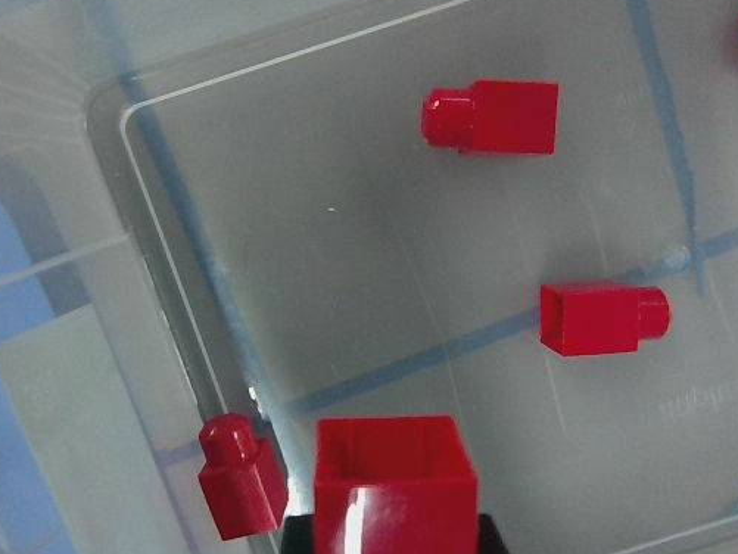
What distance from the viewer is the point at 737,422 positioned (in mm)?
376

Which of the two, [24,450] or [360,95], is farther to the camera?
[360,95]

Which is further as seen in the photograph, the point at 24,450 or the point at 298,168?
the point at 298,168

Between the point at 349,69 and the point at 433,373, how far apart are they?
159 millimetres

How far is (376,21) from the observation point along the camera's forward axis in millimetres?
333

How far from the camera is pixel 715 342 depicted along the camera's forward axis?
0.37 m

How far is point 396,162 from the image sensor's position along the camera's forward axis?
1.126 feet

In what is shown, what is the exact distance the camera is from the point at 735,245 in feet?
1.19

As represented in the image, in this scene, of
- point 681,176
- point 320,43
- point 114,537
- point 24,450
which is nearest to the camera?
point 24,450

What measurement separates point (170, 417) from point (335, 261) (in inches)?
4.70

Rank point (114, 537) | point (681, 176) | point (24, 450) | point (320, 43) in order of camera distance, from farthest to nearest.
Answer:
point (681, 176), point (320, 43), point (114, 537), point (24, 450)

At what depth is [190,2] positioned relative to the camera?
32.5 centimetres

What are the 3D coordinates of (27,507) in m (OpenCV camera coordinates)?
(-0.098, 0.066, 0.188)

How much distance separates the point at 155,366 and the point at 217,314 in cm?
4.2

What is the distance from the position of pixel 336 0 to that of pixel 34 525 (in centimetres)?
26.0

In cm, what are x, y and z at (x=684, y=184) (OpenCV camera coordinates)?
(15.9, -4.6, 35.6)

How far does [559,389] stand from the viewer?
366mm

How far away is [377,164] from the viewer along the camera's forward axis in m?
0.34

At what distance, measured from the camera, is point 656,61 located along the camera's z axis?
0.35 meters

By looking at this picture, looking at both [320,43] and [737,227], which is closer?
[320,43]

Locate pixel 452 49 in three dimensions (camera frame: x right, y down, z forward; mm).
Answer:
(40, -110, 338)

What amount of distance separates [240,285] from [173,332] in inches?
1.68

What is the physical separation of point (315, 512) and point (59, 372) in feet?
0.49
